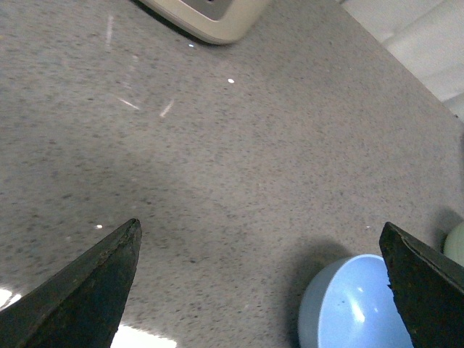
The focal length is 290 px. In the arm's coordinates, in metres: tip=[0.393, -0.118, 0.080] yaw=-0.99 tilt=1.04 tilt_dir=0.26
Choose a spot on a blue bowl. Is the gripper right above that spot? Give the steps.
Blue bowl: at (349, 311)
Where the gripper would land: (144, 277)
Gap right in the picture ≈ 0.217 m
Gap up in the picture ≈ -0.021 m
Picture right, in the arm's axes = (cos(yaw), sin(yaw)) = (cos(-0.99), sin(-0.99)) = (0.549, -0.836)
Picture up, in the arm's axes = (-sin(yaw), cos(yaw)) = (0.836, 0.549)
Move = gap right × picture right + gap up × picture up = 0.217 × (0.549, -0.836) + (-0.021) × (0.836, 0.549) = (0.102, -0.193) m
Goal = tip + move = (0.393, -0.118) + (0.102, -0.193) = (0.495, -0.311) m
Distance to move = √(0.102² + (-0.193)²) = 0.218 m
Lined up (within 0.02 m)? 0.218 ≥ 0.02, so no
